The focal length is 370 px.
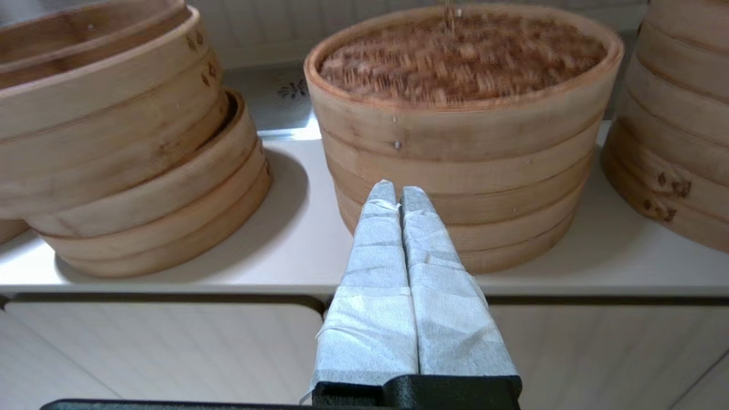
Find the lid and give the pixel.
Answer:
(461,53)

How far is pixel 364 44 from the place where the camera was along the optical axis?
0.356 meters

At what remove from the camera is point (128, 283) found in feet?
1.272

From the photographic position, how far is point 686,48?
0.287 metres

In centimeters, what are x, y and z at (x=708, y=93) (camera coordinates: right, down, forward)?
(25.9, -8.8, 27.7)

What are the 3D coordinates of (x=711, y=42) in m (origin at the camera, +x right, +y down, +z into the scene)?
(0.251, -0.121, 0.267)

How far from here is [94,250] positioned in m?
0.364

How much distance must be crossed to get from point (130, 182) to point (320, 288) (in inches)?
7.64

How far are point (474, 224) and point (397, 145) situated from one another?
0.300ft

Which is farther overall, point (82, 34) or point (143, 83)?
point (82, 34)

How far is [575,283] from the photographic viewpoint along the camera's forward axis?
0.324 m

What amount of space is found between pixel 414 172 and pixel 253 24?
71.6cm

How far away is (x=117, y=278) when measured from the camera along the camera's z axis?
1.297 feet

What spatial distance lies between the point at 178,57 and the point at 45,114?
10.7 centimetres

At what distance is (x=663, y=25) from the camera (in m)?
0.309

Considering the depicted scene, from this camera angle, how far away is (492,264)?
1.092 feet

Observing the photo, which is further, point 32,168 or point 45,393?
point 45,393

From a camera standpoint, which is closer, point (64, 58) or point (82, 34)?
point (64, 58)
